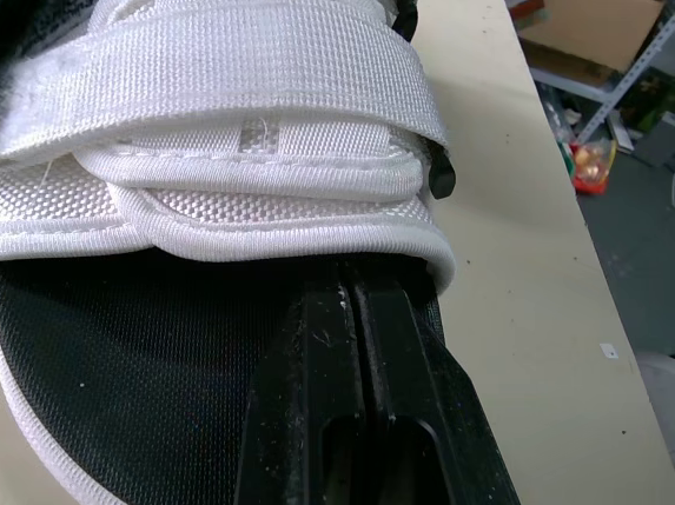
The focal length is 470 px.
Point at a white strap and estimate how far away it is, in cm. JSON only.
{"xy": [263, 53], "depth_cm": 7.9}
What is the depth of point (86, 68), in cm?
7.9
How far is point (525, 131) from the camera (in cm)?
23.0
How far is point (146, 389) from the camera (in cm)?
8.6
